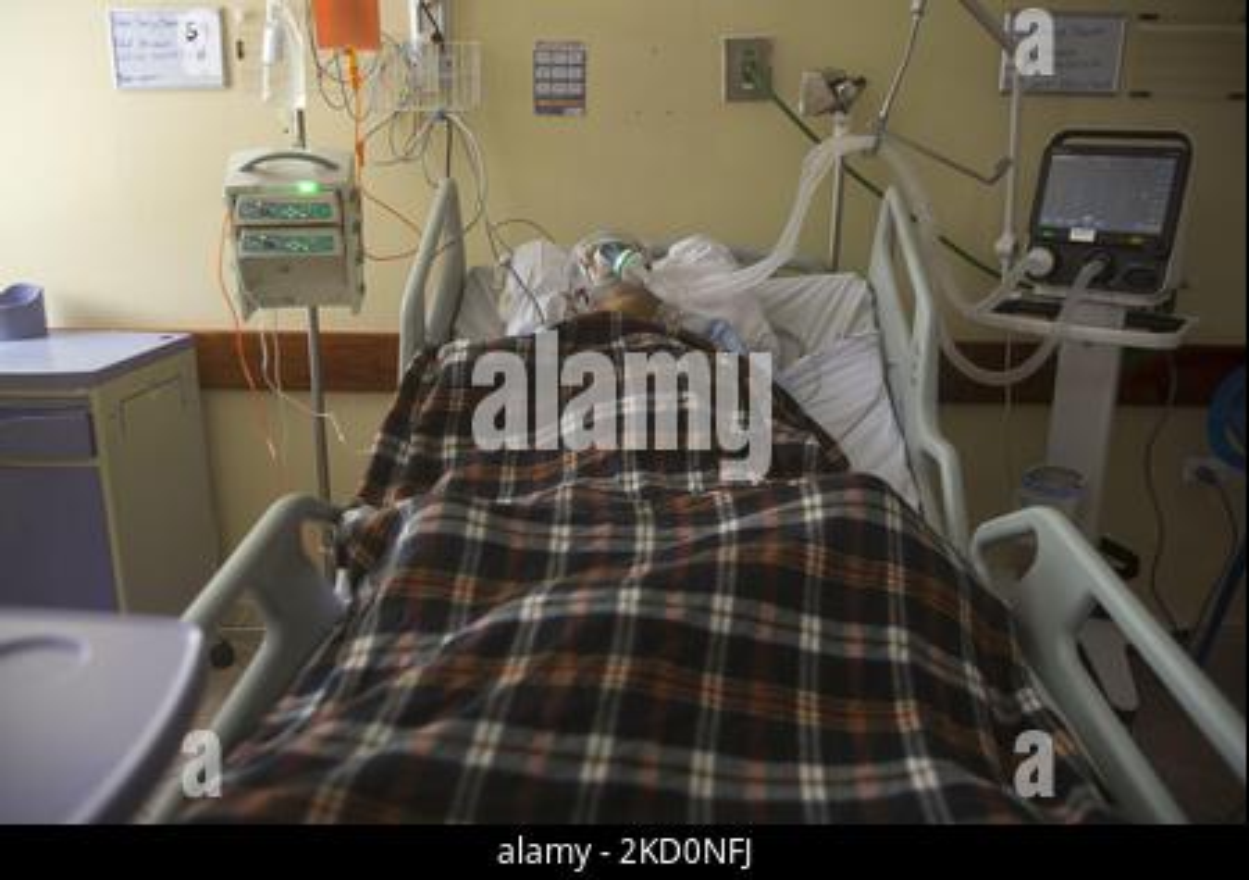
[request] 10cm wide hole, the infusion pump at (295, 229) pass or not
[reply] No
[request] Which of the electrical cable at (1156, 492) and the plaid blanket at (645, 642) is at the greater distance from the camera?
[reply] The electrical cable
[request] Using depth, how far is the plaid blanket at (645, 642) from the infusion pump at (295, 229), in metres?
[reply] 1.281m
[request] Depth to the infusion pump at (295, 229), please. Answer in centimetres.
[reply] 258.1cm
